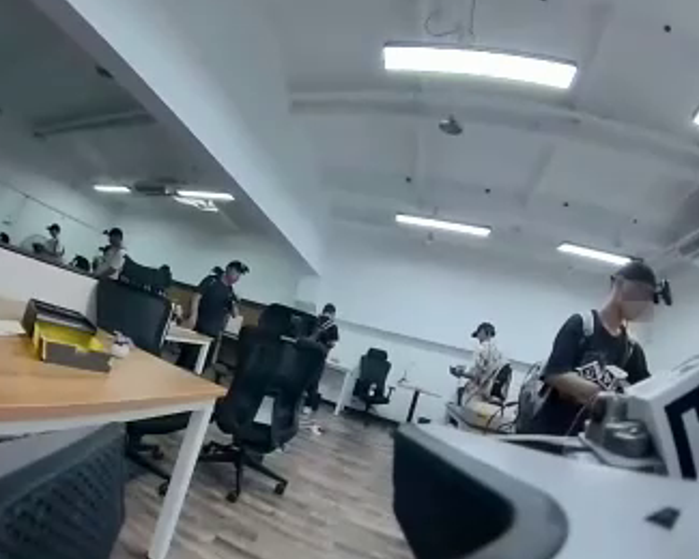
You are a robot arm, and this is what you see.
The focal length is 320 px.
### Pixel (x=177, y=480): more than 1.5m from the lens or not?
No

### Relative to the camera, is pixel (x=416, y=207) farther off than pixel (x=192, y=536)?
Yes

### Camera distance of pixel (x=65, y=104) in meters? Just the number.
3.17

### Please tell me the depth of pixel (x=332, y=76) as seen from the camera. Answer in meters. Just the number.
2.97

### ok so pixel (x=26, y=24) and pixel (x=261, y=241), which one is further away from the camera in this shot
pixel (x=261, y=241)

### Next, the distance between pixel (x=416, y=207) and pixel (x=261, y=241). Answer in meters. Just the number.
2.64

